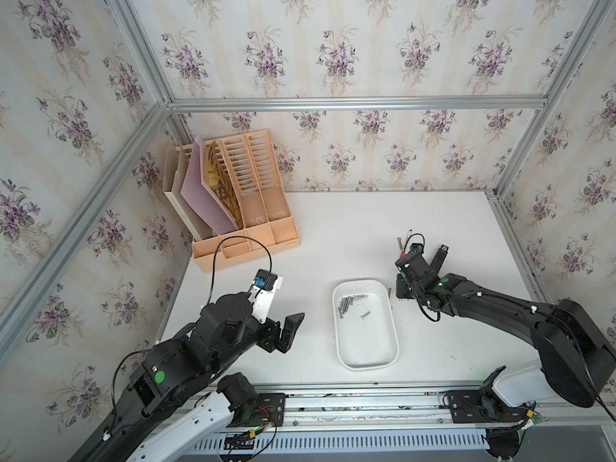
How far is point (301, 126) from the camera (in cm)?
106.5
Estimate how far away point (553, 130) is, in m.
0.98
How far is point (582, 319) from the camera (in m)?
0.46
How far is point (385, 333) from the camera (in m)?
0.87
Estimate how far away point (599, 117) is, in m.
0.82
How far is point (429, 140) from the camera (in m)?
1.11
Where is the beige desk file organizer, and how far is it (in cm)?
(245, 169), 111.2 cm
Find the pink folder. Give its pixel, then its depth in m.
(192, 187), 0.839 m
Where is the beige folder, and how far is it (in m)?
(177, 159), 0.886 m
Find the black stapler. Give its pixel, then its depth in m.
(436, 263), 0.988 m
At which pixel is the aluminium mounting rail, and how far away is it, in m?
(339, 410), 0.758 m
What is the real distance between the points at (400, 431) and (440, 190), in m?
0.87
